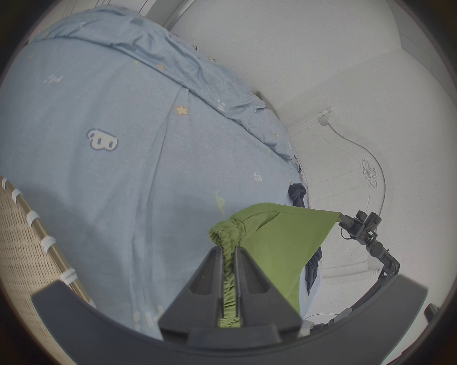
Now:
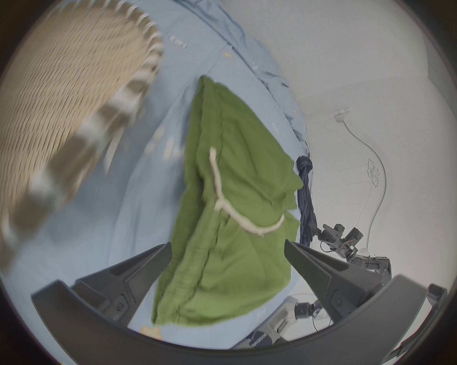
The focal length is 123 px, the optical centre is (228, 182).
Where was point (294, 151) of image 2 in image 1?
[283, 182]
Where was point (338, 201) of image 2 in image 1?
[338, 211]
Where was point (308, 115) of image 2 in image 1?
[290, 123]
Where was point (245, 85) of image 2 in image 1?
[212, 147]
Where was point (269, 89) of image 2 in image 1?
[243, 125]
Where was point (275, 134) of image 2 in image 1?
[259, 185]
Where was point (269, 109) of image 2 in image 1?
[247, 155]
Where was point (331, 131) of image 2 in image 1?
[317, 137]
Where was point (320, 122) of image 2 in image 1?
[304, 128]
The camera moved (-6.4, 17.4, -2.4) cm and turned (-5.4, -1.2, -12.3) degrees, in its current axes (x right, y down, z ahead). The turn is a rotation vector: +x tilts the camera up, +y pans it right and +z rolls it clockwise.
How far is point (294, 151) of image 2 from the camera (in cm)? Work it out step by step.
Match in image 1: (283, 182)
Lens distortion: too large to triangulate
Depth by eye ≈ 61.2 cm
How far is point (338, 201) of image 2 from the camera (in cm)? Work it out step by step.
Match in image 1: (338, 211)
Lens distortion: too large to triangulate
Depth by eye ≈ 74.1 cm
